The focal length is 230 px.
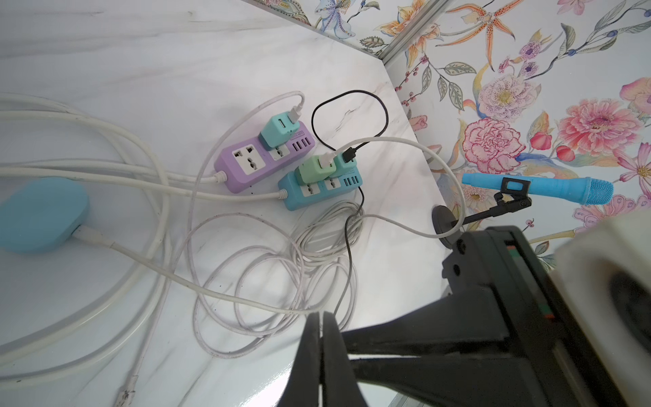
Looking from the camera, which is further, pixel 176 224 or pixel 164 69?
pixel 164 69

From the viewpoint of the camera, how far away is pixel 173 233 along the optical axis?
0.797 ft

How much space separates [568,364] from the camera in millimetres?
84

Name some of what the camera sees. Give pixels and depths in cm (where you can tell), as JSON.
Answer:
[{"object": "white cable", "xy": [211, 292]}, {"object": "purple power strip", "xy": [242, 165], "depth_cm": 28.9}, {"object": "blue power strip", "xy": [306, 192], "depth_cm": 33.5}, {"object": "blue headset case", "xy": [38, 214]}]

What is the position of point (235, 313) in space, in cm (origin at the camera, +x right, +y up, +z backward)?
(-9.6, -11.9, -25.2)

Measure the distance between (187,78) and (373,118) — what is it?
0.429 m

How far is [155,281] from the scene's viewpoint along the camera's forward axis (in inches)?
8.69

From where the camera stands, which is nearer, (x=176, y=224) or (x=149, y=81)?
(x=176, y=224)

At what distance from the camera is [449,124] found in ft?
2.322

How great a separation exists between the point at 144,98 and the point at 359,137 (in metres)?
0.390

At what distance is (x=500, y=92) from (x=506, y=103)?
3.3 centimetres

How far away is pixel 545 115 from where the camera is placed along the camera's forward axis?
1.819ft

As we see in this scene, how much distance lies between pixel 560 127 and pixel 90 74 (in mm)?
869

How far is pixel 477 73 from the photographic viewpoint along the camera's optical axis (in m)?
0.641

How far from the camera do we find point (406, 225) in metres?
0.519

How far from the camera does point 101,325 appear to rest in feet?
0.624

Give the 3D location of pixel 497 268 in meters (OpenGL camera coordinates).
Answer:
(0.079, -0.030, -0.103)
